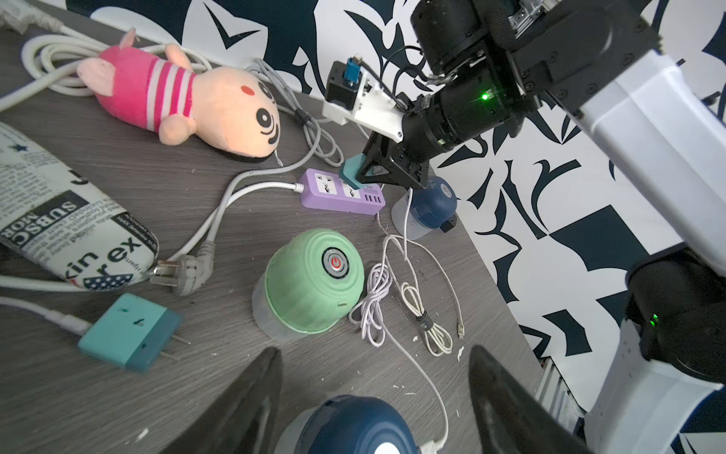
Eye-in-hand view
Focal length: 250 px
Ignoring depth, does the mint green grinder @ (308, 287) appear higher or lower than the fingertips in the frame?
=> The mint green grinder @ (308, 287) is higher in the frame.
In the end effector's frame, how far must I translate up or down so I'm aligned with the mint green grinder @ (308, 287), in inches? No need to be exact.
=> The up/down offset of the mint green grinder @ (308, 287) from the tool axis, in the tool frame, is 2 in down.
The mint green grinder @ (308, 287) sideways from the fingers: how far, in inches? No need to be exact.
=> 2 in left, more or less.
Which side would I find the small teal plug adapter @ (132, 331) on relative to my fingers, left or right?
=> Pretty sure it's left.
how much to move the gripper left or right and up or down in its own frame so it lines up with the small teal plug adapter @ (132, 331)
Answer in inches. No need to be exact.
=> The gripper should go 7 in left and 3 in down.
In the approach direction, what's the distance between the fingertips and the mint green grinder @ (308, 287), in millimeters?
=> Around 98 mm to go.
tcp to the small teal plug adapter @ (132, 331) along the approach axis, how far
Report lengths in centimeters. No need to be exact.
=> Something like 7 cm.
